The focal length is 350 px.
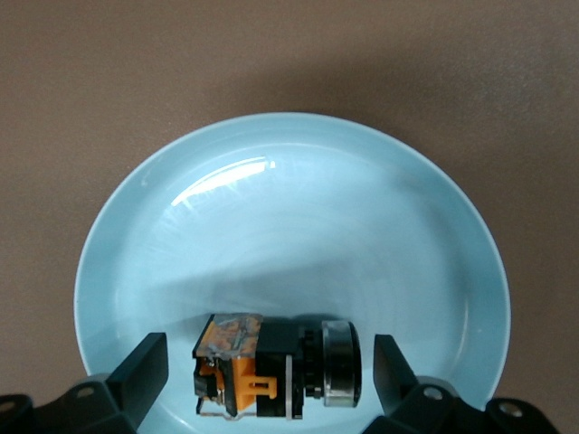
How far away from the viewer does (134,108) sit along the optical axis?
149mm

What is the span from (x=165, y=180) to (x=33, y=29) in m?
0.08

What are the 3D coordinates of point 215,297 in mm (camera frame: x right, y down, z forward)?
(-36, 36, 163)

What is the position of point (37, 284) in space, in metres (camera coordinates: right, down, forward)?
(-0.125, 0.031, 0.170)

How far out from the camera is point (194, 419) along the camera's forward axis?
0.18m

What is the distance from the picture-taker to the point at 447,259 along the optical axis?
15.1 centimetres

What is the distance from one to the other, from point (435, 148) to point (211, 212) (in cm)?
10.0

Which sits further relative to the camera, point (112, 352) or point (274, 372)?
point (112, 352)

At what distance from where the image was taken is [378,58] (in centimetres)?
14.1

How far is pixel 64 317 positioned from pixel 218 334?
87 mm

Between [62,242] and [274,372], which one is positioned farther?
[62,242]

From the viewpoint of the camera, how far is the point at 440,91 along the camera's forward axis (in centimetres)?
14.3

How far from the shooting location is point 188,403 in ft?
0.57

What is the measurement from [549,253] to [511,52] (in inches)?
3.47

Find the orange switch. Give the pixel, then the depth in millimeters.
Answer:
[271,366], 135 millimeters

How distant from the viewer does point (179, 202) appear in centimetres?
15.2

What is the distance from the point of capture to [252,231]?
15.5cm

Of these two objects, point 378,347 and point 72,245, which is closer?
point 378,347
